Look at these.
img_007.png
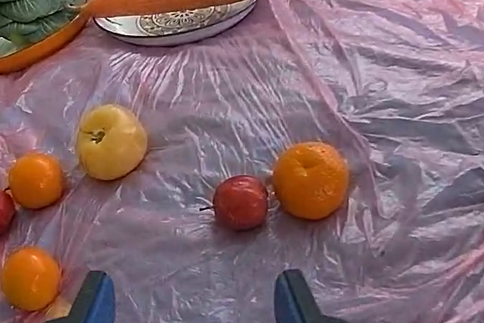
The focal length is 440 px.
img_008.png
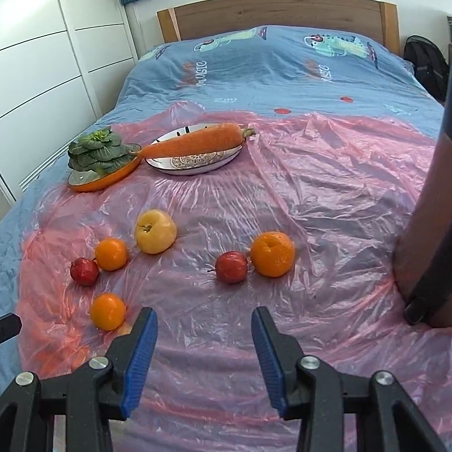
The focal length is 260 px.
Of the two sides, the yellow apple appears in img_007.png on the left.
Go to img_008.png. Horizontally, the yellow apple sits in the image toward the left.
